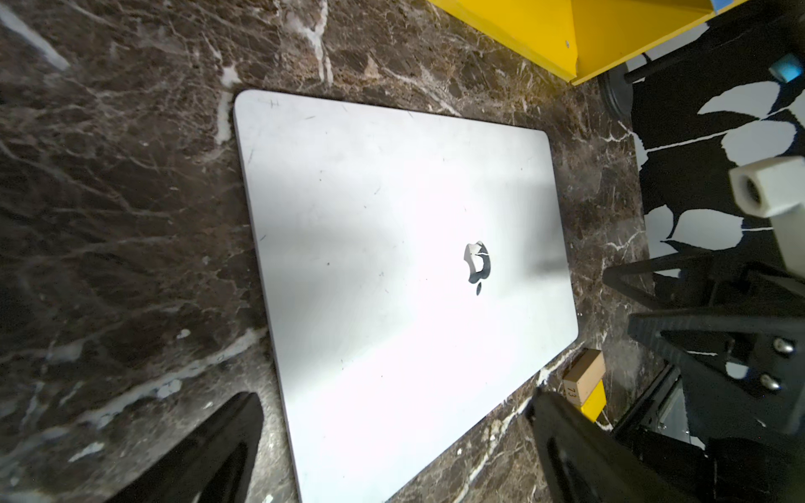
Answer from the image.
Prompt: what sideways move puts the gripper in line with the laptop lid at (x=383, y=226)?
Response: left 0.8cm

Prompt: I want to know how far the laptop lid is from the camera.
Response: roughly 17.8cm

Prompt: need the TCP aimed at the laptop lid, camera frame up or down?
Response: up

